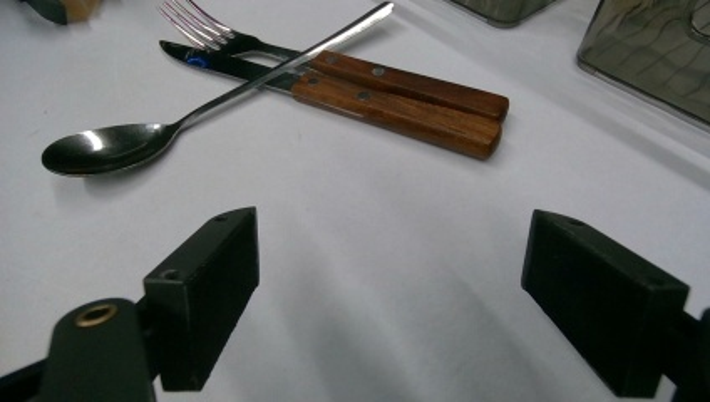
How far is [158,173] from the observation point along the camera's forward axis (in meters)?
0.160

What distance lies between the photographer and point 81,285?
0.430 feet

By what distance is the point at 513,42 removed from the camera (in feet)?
0.631

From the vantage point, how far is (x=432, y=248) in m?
0.127

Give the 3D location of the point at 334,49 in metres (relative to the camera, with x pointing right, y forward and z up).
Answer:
(-0.011, 0.204, 0.085)

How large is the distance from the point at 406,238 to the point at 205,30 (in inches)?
7.53

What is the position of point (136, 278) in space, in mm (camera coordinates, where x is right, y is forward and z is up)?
(-79, 131, -28)

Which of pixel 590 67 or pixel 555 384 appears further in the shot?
pixel 590 67

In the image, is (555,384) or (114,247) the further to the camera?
(114,247)

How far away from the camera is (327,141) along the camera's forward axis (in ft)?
0.530

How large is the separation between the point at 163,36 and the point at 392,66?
15.0cm

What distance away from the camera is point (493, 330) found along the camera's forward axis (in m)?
0.109

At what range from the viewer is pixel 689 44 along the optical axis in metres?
0.141

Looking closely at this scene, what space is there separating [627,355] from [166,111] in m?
0.201

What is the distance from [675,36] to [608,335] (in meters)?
0.142

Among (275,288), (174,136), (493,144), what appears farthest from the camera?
(174,136)

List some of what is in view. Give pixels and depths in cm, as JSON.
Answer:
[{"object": "spoon", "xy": [108, 149], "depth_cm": 15.9}]

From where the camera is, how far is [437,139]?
5.95 inches
